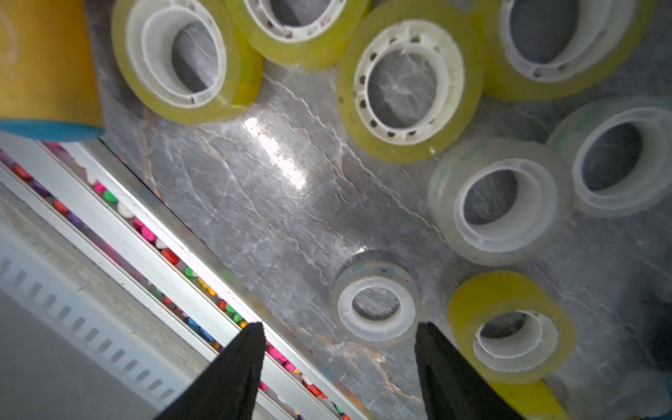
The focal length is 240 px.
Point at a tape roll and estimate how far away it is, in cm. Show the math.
Location: (423, 28)
Opposite edges: (337, 81), (482, 81)
Apparent span = 482 - 337 = 145 px
Actual span ≈ 4.7 cm
Depth = focal length × actual span / apparent span = 240 × 4.7 / 145 = 7.8 cm
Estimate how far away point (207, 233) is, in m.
0.125
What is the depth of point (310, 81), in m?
0.096
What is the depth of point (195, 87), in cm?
10.1
